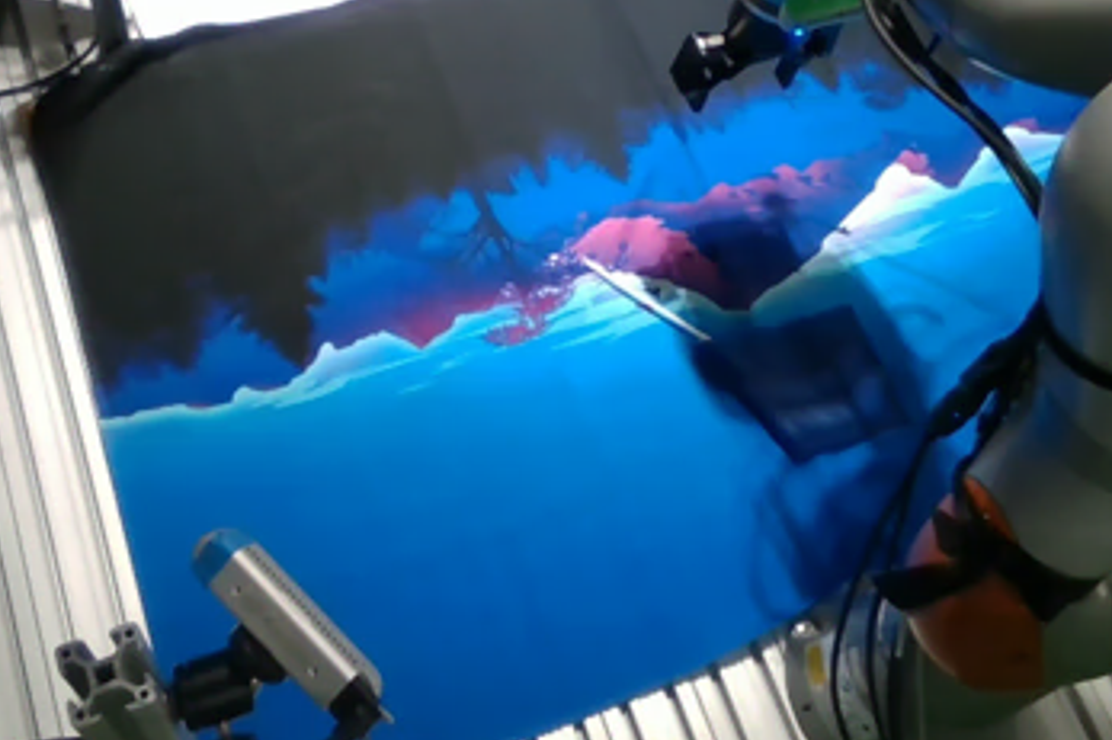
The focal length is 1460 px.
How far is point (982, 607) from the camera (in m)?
0.94
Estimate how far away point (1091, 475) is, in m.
0.87
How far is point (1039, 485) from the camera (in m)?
0.90
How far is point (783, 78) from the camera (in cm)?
134.7
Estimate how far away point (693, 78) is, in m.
1.27
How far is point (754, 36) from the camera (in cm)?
121.7
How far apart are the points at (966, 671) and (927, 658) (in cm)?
2.6
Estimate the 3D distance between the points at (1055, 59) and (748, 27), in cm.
39.3
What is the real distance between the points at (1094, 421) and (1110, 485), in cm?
4.6
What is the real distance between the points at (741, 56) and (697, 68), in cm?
4.2
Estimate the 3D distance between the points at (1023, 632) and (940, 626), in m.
0.05
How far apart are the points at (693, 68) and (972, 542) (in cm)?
48.7
